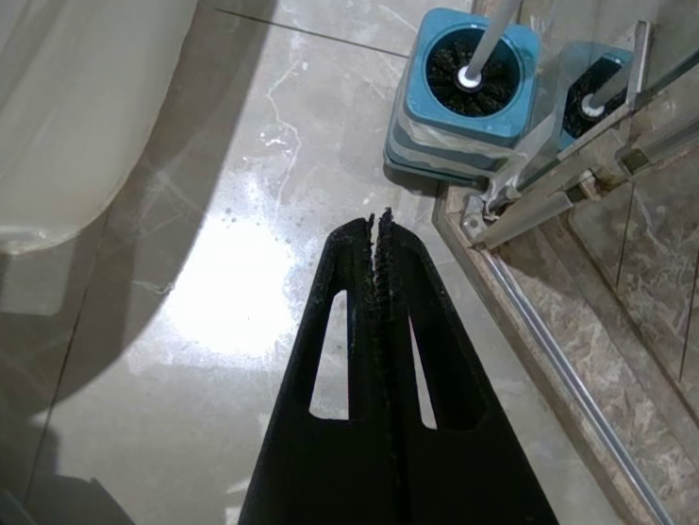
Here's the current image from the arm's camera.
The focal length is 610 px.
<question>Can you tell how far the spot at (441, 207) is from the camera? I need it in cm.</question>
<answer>64.6</answer>
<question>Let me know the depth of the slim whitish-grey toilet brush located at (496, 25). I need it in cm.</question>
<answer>44.0</answer>
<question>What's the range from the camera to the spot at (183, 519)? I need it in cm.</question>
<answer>58.7</answer>
